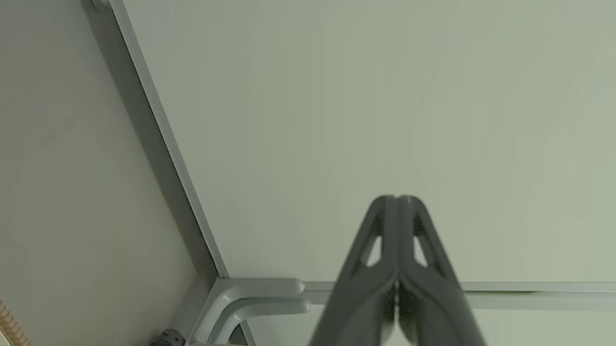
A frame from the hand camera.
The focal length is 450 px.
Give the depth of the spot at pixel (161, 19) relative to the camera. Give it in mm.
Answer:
It's roughly 679 mm from the lens.
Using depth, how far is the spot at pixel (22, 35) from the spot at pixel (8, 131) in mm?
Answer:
Around 125 mm.
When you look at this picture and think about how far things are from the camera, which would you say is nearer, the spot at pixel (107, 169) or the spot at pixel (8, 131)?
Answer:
The spot at pixel (8, 131), I think.
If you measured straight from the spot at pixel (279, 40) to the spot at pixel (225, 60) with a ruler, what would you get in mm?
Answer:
About 91 mm.
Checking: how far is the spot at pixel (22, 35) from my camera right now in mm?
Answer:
I'd say 619 mm.
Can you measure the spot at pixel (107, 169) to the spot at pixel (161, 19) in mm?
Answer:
roughly 256 mm
